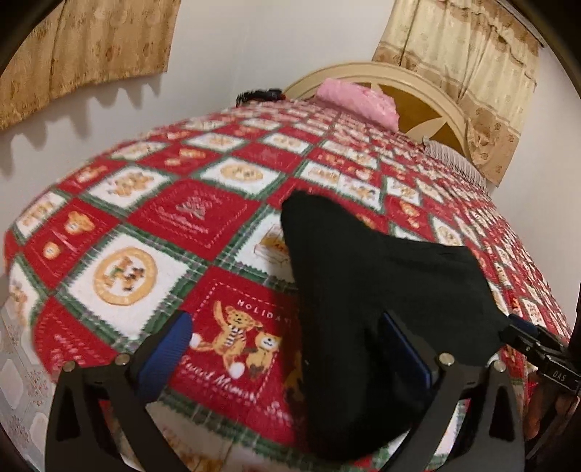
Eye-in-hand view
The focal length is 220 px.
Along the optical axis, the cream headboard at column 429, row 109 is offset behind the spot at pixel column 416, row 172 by 64.3 centimeters.
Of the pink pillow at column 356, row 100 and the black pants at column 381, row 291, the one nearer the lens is the black pants.
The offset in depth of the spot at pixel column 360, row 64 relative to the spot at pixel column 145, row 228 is 101.5 centimeters.
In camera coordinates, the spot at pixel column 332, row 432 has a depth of 7.5 centimeters.
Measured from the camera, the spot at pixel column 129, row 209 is 17.5 centimeters away.
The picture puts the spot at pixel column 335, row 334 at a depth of 10.4 centimeters.
